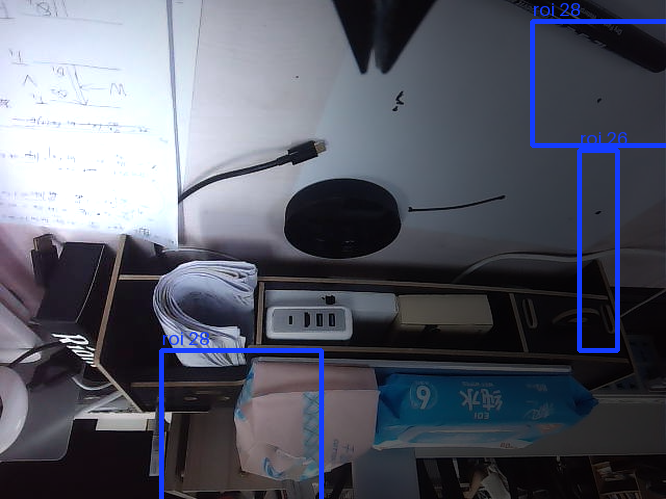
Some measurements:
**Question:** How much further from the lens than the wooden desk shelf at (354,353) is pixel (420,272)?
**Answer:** 104 mm

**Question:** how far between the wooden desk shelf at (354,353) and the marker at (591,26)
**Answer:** 288 mm

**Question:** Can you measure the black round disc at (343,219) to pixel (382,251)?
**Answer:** 88 mm

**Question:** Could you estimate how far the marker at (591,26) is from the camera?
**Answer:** 244 mm

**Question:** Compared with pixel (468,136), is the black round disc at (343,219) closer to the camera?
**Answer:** Nope

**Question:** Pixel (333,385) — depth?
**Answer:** 388 mm

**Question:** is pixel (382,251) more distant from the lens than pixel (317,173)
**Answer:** Yep

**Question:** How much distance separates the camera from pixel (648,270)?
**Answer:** 521 mm

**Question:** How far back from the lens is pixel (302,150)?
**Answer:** 332 mm

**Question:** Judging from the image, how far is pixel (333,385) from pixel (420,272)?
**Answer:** 182 mm

